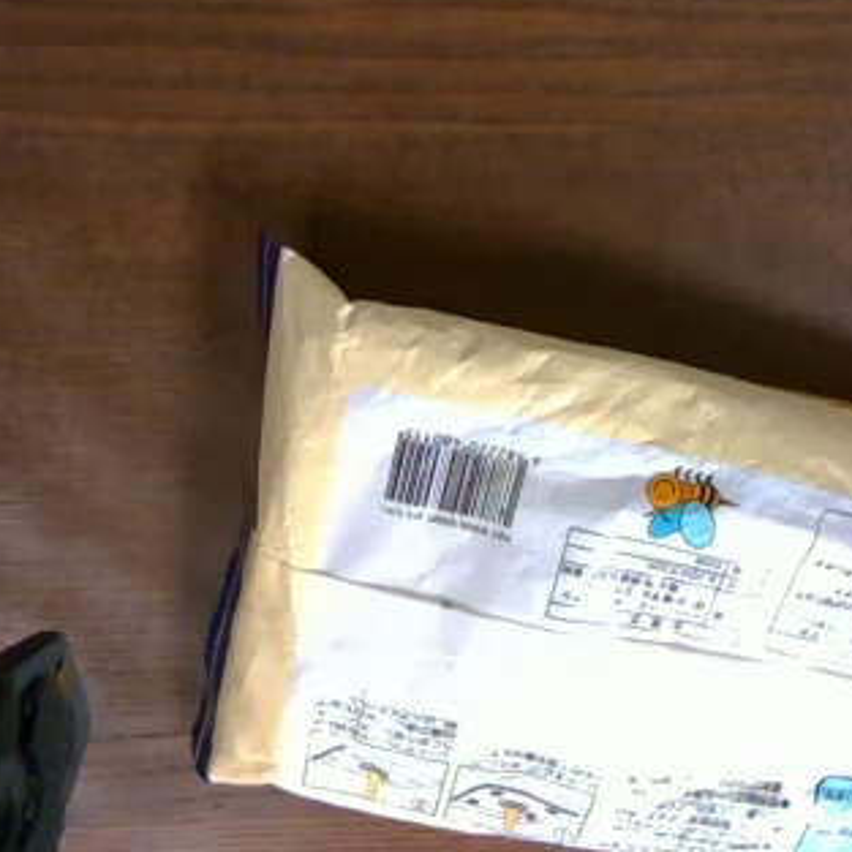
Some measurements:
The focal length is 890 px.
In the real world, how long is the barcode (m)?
0.024

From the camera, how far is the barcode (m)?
0.166

